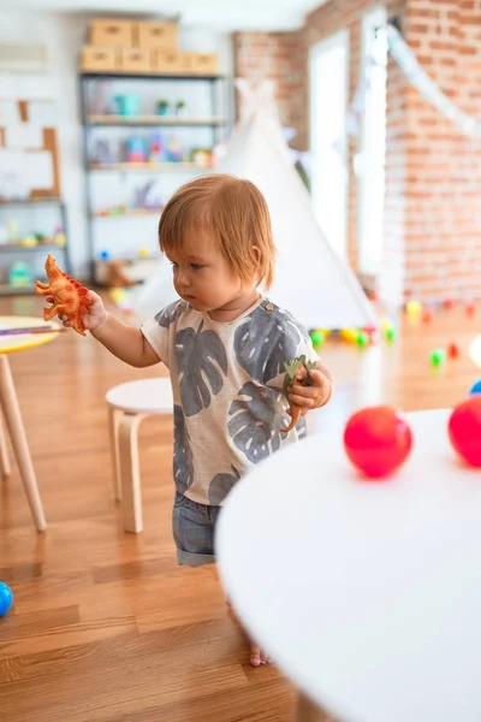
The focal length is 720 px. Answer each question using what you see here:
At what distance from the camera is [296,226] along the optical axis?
3.45 metres

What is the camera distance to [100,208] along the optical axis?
6.08 m

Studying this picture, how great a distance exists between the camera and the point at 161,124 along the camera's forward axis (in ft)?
19.5

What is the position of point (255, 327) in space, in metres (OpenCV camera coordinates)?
(0.02, -0.05, 1.01)

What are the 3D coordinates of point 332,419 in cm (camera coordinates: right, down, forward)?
(30, 19, 238)

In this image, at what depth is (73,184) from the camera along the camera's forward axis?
6.02 meters

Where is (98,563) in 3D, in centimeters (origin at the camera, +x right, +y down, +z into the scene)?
(-29, 41, 146)

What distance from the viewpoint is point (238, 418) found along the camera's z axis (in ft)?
3.36

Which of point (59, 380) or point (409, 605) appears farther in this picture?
point (59, 380)

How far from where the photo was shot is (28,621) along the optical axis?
1.26 metres

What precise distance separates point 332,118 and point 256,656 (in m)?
5.46

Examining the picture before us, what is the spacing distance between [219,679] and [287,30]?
232 inches

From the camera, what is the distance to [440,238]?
14.8 feet

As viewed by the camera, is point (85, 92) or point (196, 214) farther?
point (85, 92)

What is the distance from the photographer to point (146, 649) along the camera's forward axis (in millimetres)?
1170

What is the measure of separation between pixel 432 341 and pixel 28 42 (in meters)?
4.09

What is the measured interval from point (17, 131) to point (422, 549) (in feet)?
19.6

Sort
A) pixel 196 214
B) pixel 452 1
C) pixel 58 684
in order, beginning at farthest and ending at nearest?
pixel 452 1 > pixel 58 684 > pixel 196 214

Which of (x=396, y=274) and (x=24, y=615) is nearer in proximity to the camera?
(x=24, y=615)

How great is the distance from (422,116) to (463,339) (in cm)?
155

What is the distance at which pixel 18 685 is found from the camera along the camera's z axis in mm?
1085

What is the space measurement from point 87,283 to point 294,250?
3020 mm

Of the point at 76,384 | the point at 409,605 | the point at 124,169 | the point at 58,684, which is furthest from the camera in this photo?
the point at 124,169
